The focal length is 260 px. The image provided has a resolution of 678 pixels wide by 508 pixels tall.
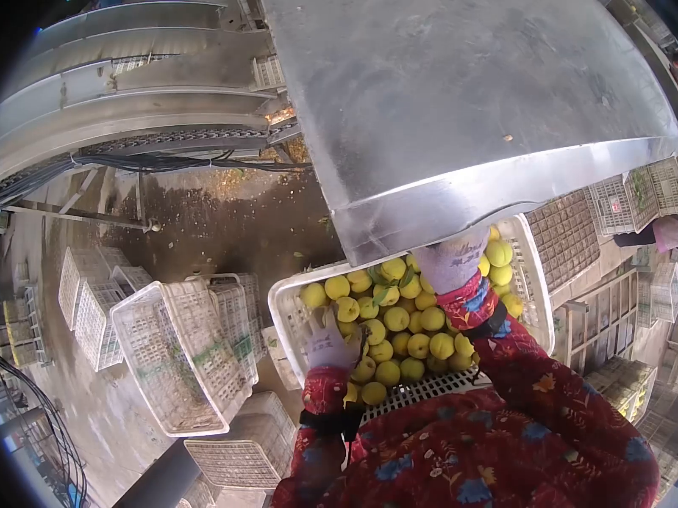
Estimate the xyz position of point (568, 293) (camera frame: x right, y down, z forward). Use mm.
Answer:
(1439, 238, 1155)

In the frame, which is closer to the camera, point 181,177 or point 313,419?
point 313,419

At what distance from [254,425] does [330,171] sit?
1.51 meters

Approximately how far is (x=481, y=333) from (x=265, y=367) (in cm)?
172.6

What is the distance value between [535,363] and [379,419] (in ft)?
1.01

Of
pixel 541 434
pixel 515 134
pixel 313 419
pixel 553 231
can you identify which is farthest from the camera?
pixel 553 231

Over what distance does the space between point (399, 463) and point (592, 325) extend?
2.09 meters

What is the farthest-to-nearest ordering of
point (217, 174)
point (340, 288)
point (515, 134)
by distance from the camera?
point (217, 174)
point (340, 288)
point (515, 134)

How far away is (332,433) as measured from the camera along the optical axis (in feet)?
1.13

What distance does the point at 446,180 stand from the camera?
5.57 inches

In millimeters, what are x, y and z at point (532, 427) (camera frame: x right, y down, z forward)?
(210, 193, 179)

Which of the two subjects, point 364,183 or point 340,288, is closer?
point 364,183

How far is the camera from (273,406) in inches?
55.73

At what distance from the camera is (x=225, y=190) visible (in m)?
1.61

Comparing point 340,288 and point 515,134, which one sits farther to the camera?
point 340,288

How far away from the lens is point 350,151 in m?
0.14

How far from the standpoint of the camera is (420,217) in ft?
0.52

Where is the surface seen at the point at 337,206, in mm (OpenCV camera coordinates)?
(-1, -26, 142)

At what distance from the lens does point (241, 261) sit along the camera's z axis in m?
1.58

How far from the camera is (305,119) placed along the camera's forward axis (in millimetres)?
142

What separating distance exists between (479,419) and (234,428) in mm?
1374

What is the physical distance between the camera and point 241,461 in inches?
38.92

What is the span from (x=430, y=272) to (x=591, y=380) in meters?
2.15
